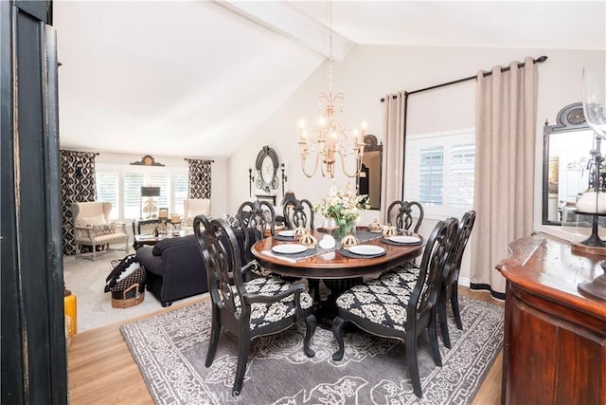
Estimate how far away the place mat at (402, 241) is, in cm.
256.1
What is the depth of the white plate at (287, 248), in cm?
226.4
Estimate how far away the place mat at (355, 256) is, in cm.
210.7
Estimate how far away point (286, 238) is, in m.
2.783
